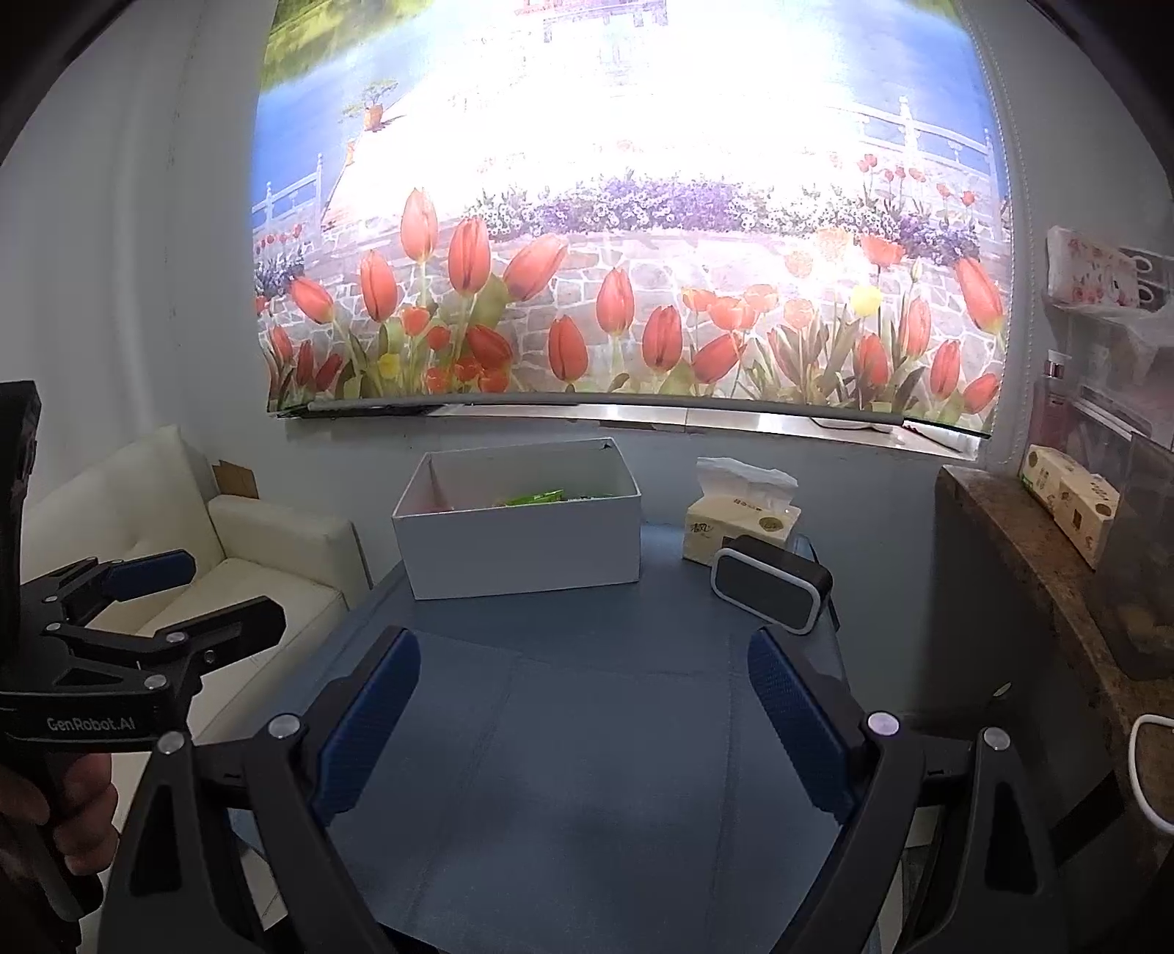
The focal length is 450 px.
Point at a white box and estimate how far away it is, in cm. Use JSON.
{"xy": [462, 544], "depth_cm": 50.3}
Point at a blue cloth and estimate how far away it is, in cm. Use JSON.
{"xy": [585, 780], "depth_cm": 32.0}
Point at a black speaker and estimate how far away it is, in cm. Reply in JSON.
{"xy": [784, 588], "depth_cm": 44.4}
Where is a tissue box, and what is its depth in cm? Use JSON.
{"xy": [715, 521], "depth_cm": 54.0}
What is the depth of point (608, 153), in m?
0.50
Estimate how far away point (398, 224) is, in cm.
61.7
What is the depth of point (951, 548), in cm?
64.0
